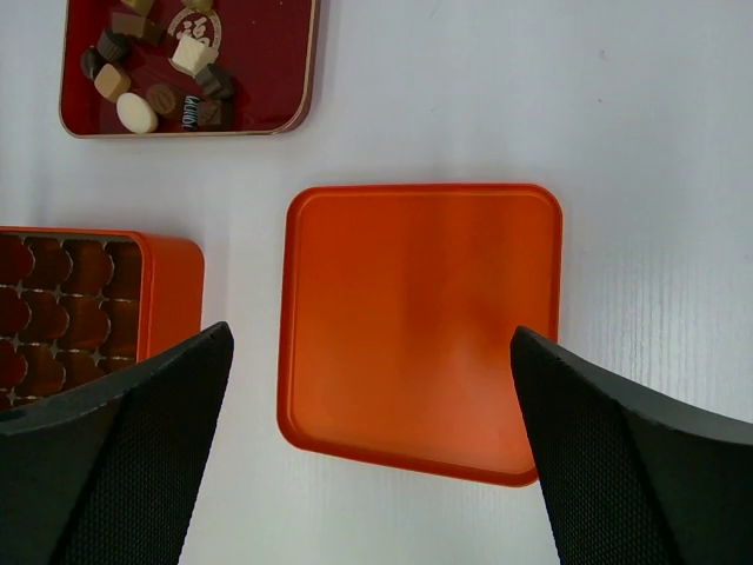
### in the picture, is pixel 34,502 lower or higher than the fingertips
Pixel 34,502 is lower in the picture.

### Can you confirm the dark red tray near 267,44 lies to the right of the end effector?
no

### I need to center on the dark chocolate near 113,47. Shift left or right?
Left, judging by the image.

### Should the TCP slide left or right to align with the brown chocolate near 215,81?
I'd say left.

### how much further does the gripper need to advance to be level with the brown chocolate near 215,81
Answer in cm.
Roughly 24.8 cm ahead of the tips.

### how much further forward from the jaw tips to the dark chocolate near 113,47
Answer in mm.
The dark chocolate near 113,47: 306 mm.

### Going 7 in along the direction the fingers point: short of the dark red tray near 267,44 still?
yes

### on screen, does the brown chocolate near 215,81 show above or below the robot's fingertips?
In the photo, the brown chocolate near 215,81 is above the robot's fingertips.

